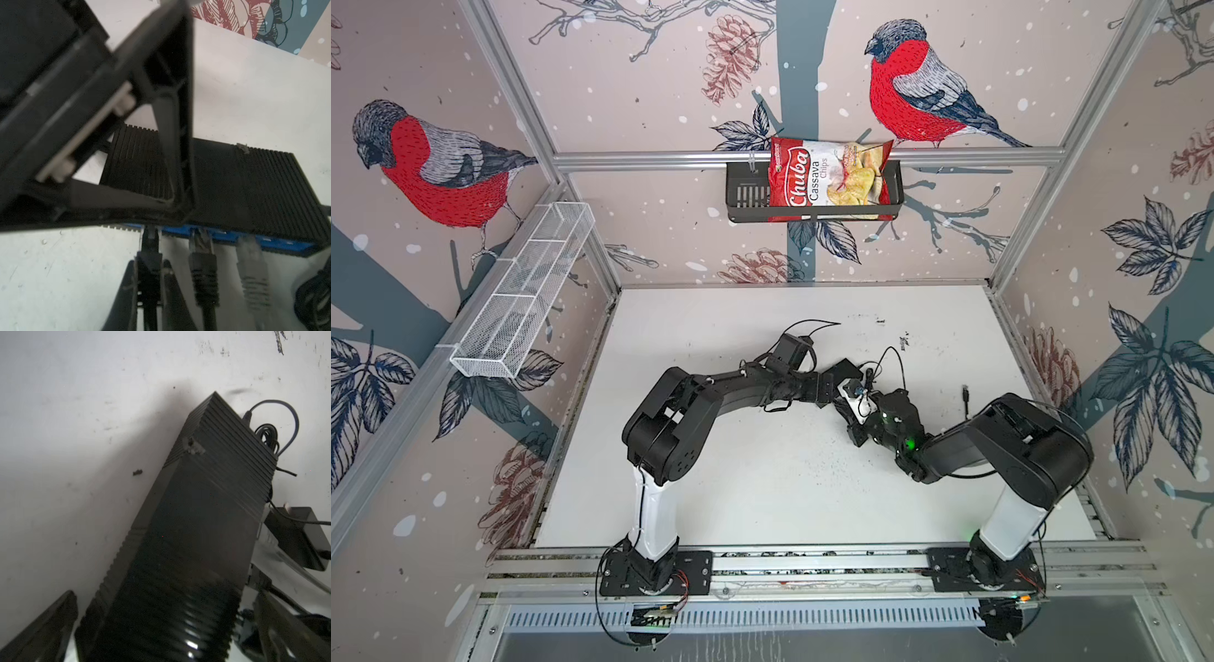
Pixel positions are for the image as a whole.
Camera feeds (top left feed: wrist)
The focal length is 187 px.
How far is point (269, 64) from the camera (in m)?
0.30
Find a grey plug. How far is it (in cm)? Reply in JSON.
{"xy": [252, 266], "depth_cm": 10.0}
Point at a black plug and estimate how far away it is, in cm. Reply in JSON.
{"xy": [150, 243], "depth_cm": 9.8}
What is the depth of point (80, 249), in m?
0.13
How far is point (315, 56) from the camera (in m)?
0.35
